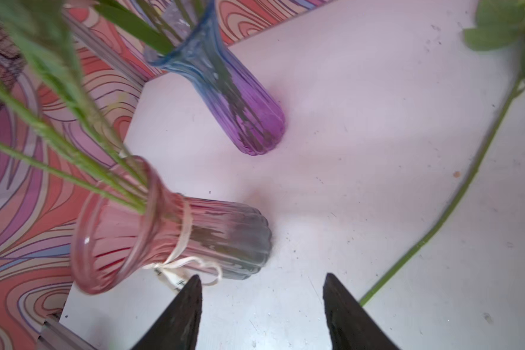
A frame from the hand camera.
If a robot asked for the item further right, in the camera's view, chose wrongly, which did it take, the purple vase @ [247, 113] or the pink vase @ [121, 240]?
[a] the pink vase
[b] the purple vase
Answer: [a] the pink vase
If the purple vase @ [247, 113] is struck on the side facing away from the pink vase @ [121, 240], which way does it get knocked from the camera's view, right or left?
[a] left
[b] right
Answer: [a] left
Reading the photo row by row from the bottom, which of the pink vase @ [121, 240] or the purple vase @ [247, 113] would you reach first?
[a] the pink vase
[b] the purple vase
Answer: [a] the pink vase
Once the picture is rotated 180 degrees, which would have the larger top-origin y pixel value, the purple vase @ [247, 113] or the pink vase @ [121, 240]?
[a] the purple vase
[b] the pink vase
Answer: [a] the purple vase
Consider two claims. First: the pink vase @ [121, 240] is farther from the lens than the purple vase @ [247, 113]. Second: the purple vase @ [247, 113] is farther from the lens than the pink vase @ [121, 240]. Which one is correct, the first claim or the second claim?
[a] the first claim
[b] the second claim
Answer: [b] the second claim
